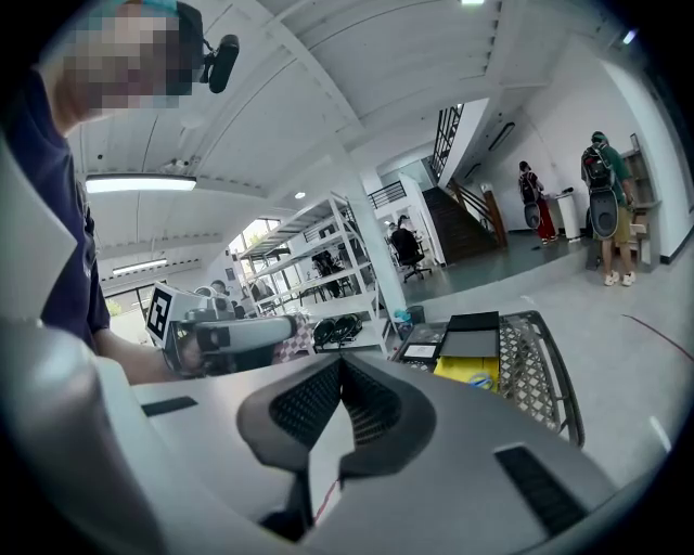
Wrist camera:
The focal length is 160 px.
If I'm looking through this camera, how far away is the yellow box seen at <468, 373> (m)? That's 0.40 m.
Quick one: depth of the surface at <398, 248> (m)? 3.54 m or so.
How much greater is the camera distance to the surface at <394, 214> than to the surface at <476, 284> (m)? I'd say 5.29 m.
